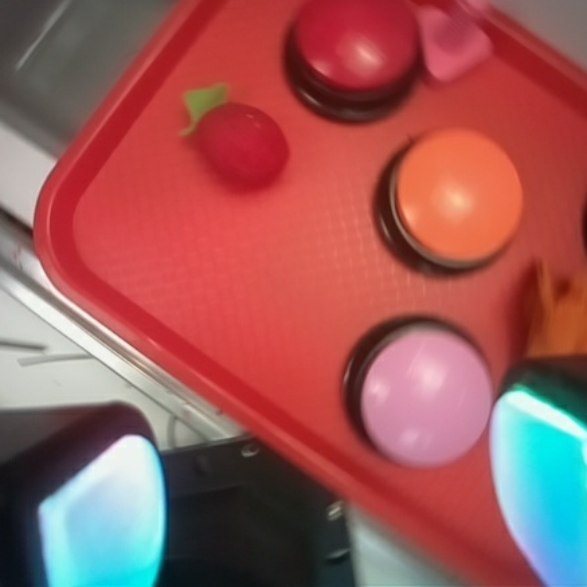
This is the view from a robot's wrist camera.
The breadth of the red plush fruit is about 5.1 centimetres.
Measured from the camera, the red tray is 26.3 centimetres away.
